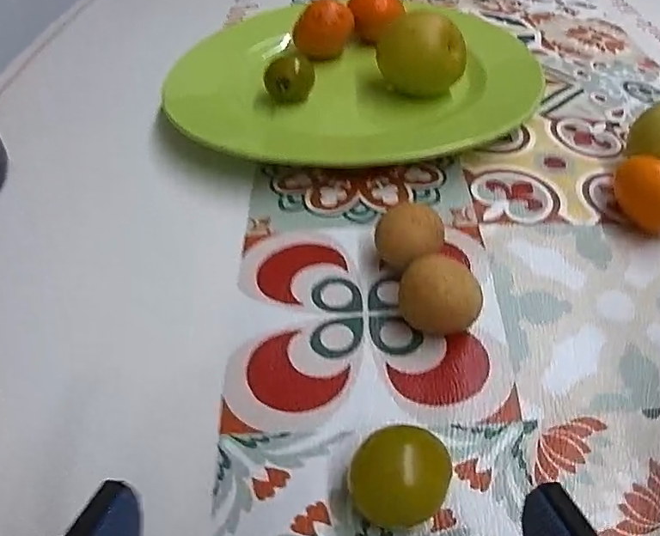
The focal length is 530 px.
How far away does the surface at x=394, y=195 sit from the point where this was shot? Report lengths in millimetres. Leave out the unit.
237
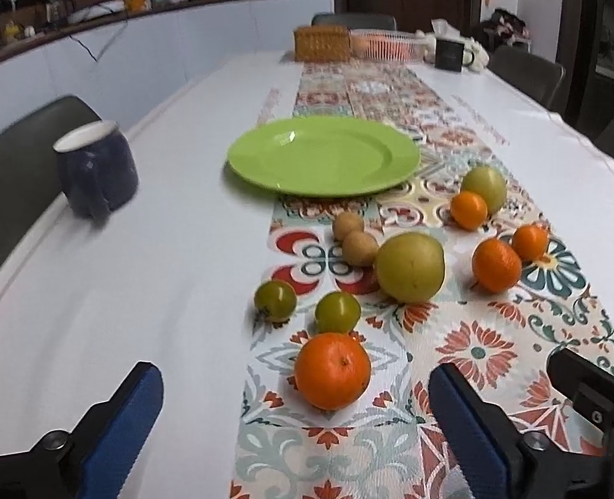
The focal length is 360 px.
How far away does the surface at x=590, y=308 sit from the point where this was shot? Report lengths in millimetres. Leave out the unit.
235
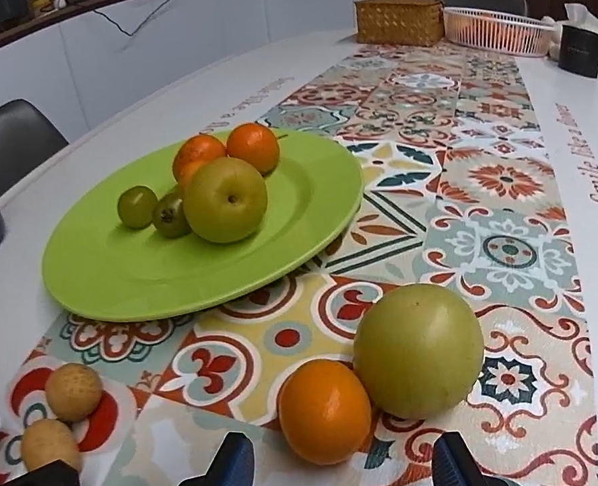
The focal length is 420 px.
How far away does the surface at x=112, y=44 sit from the point where this was shot? Report lengths in millimetres. Leave out the unit.
1086
